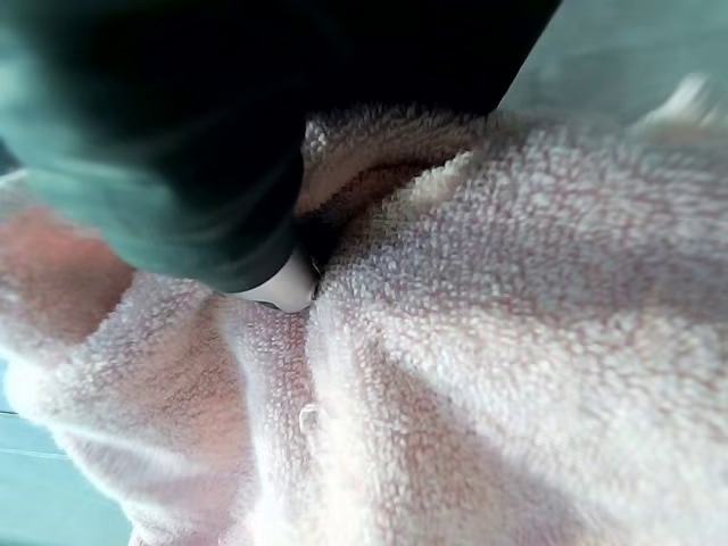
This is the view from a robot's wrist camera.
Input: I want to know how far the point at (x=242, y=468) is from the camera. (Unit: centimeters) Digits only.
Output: 12.0
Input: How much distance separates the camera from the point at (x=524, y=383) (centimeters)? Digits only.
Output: 10.4
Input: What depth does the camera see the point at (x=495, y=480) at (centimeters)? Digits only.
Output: 11.0
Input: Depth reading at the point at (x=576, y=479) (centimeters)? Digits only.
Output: 10.4
